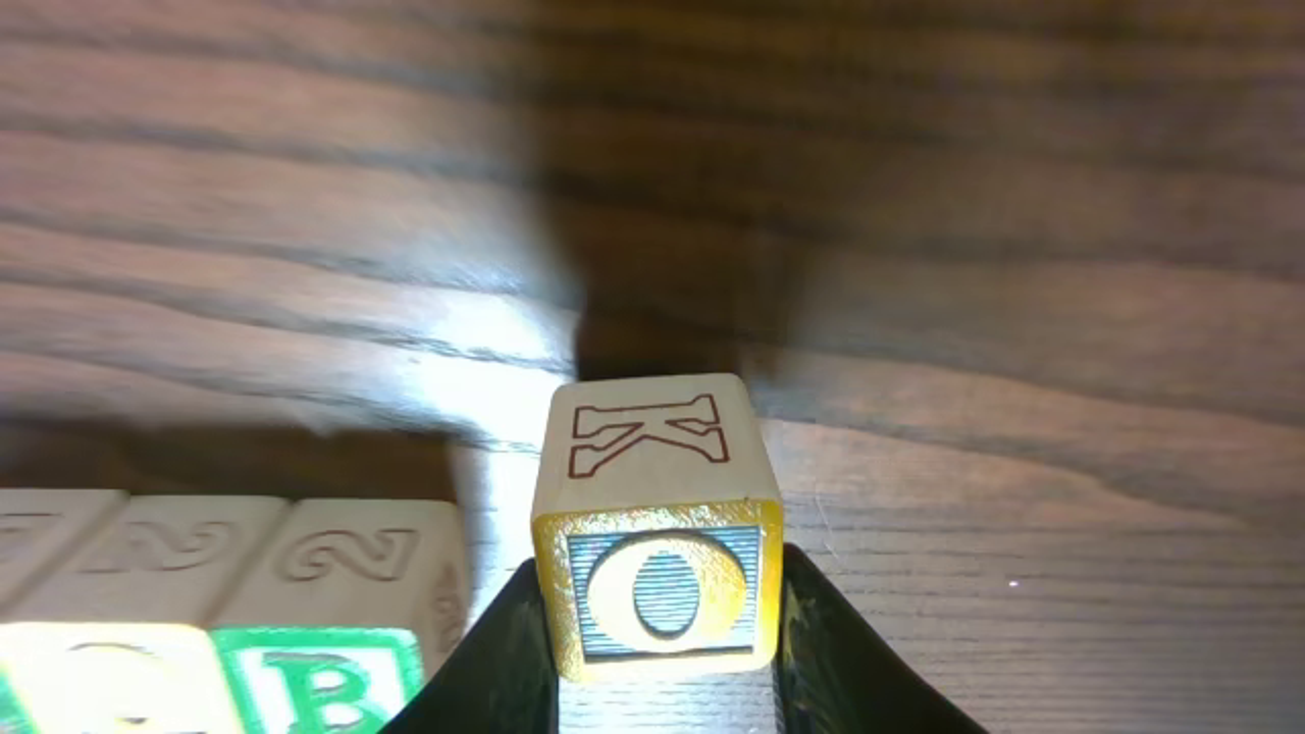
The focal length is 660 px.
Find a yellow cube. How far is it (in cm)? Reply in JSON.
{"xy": [659, 510], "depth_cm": 8.1}
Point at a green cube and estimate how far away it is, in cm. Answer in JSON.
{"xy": [319, 679], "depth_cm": 10.0}
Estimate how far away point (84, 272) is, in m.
0.10
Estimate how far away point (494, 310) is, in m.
0.11
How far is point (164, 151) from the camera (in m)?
0.10
